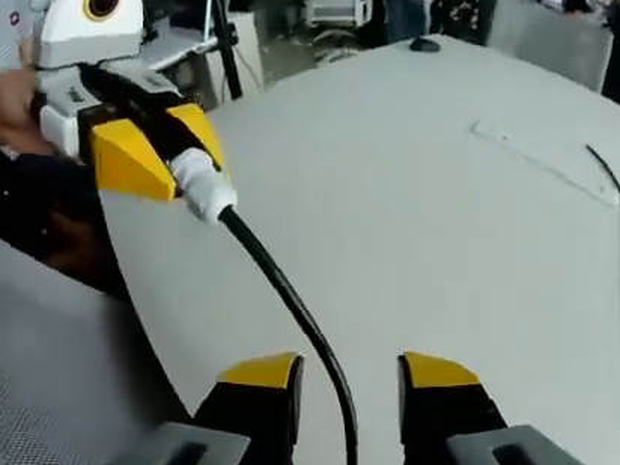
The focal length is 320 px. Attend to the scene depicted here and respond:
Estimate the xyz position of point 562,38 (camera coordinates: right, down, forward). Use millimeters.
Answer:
(822, -624, 650)

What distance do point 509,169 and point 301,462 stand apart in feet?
1.53

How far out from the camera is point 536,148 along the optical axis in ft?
1.45

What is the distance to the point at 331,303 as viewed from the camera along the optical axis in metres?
0.31

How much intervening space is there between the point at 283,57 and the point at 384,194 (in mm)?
3378

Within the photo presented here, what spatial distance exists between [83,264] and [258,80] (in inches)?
75.32

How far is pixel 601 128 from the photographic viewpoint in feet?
1.56

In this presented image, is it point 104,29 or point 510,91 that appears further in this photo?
point 510,91

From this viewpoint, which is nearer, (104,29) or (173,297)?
(104,29)

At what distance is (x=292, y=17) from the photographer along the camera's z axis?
348.3cm

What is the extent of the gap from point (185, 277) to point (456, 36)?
278.8 centimetres

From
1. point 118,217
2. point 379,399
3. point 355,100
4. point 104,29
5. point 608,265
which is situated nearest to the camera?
point 104,29

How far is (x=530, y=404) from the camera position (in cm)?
20.3

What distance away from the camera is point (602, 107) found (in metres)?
0.55

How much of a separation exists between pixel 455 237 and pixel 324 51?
3.46 meters

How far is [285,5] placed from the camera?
11.036ft

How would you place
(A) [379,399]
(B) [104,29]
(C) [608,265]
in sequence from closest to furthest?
(B) [104,29]
(A) [379,399]
(C) [608,265]

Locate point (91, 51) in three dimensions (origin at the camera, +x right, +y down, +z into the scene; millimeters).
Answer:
(-134, -102, 134)

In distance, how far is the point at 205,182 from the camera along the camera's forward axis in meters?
0.12

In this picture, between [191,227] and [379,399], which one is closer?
[379,399]

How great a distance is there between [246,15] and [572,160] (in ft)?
6.62

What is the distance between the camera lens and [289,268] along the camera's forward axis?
13.45 inches

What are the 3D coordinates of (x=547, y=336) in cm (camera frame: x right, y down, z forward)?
(23.1, 11.1, 24.2)
